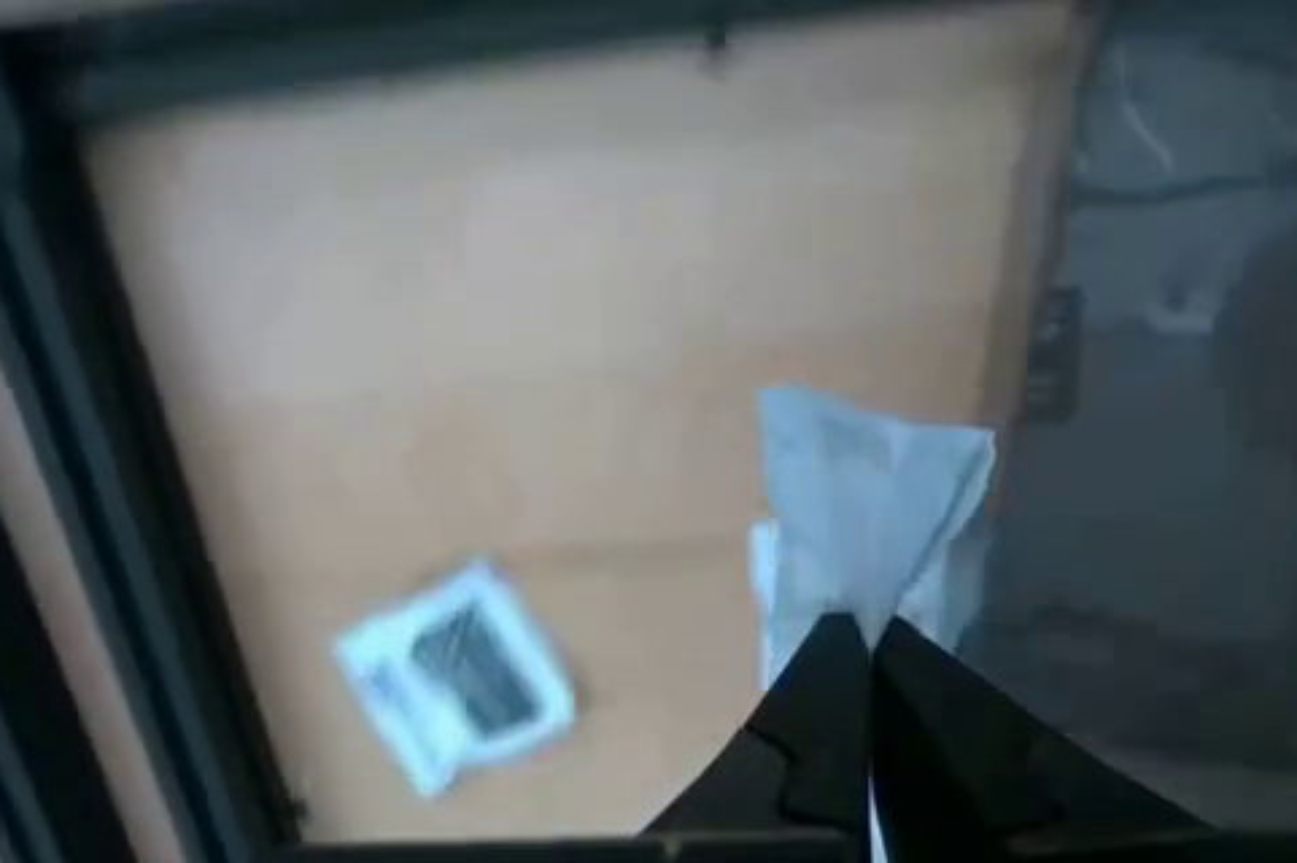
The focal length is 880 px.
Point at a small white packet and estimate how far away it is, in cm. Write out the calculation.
Pixel: (459, 683)
Opposite edges: (416, 597), (501, 762)
Apparent size = sqrt((501 - 416)^2 + (762 - 597)^2) = 186 px
True size: about 5.1 cm
Depth = focal length * true size / apparent size = 880 * 5.1 / 186 = 24.1 cm
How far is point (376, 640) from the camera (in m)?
0.231
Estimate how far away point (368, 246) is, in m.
0.205
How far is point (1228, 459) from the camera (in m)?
0.208
